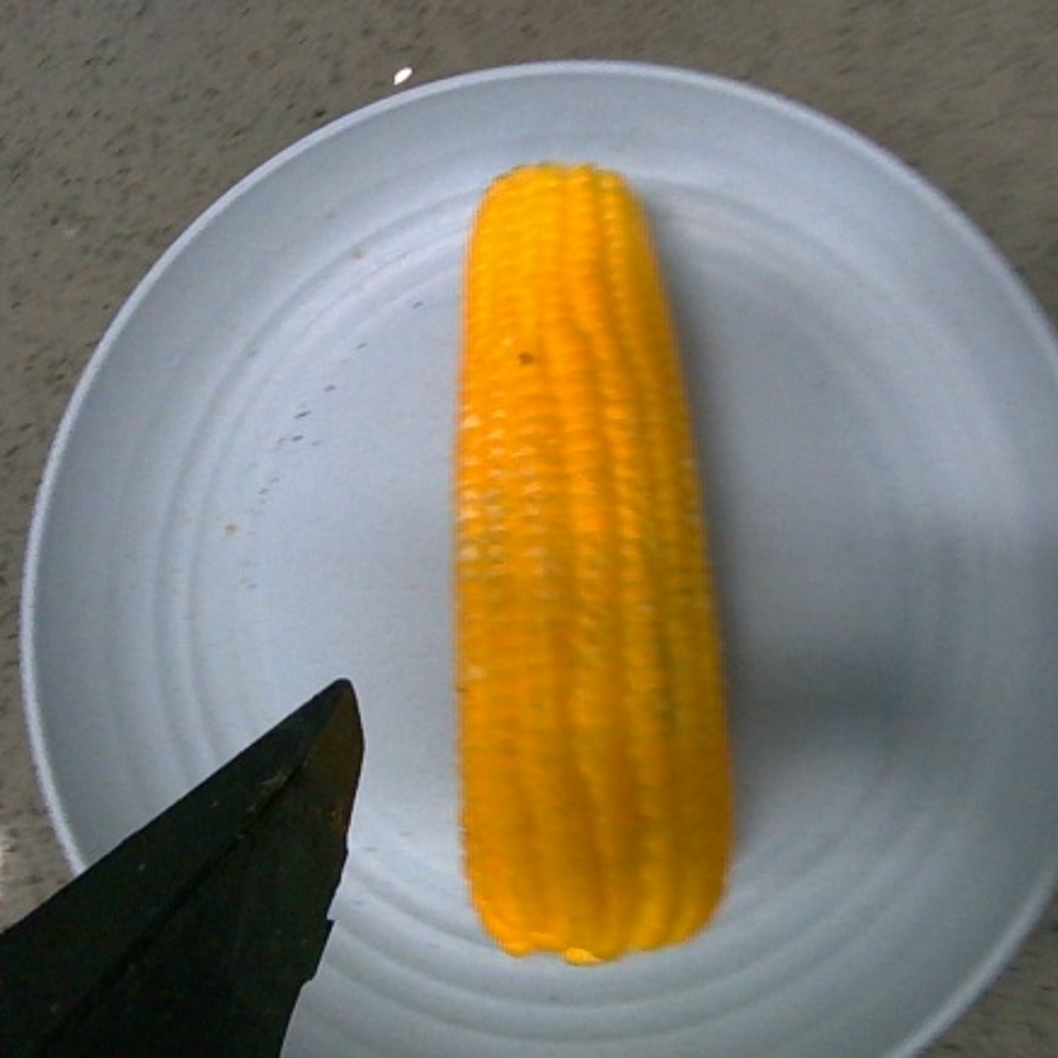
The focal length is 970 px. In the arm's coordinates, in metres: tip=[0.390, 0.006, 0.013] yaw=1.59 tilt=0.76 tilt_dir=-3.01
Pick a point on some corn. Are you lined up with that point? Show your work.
Corn: pixel (594, 754)
Spot straight below the gripper: (748, 711)
Gap right in the picture: about -0.025 m
Gap up in the picture: about -0.008 m
Picture right, in the arm's axes = (cos(yaw), sin(yaw)) = (cos(1.59), sin(1.59)) = (-0.019, 1.000)
Picture up, in the arm's axes = (-sin(yaw), cos(yaw)) = (-1.000, -0.019)
Move = gap right * picture right + gap up * picture up = -0.025 * (-0.019, 1.000) + (-0.008) * (-1.000, -0.019) = (0.008, -0.025) m
Target = tip + move = (0.390, 0.006) + (0.008, -0.025) = (0.398, -0.019) m
Length of the move = sqrt(0.008^2 + (-0.025)^2) = 0.026 m
Lined up (within 0.02 m)? 0.026 >= 0.02, so no
